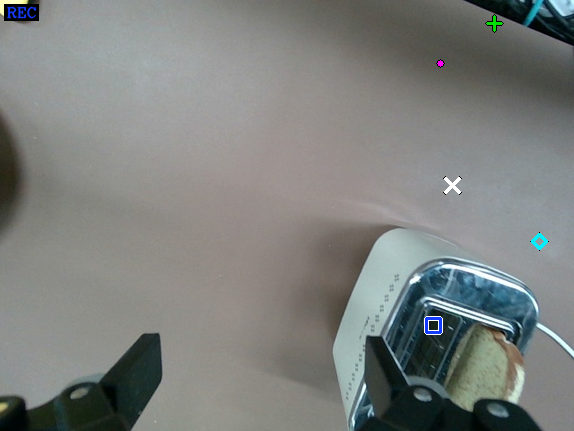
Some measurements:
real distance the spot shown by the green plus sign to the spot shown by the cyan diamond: 32.8 centimetres
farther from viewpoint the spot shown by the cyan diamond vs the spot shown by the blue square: the spot shown by the cyan diamond
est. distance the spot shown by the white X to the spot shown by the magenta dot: 17.5 centimetres
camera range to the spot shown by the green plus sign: 47.7 centimetres
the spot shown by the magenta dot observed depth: 48.7 centimetres
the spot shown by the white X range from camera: 51.7 centimetres
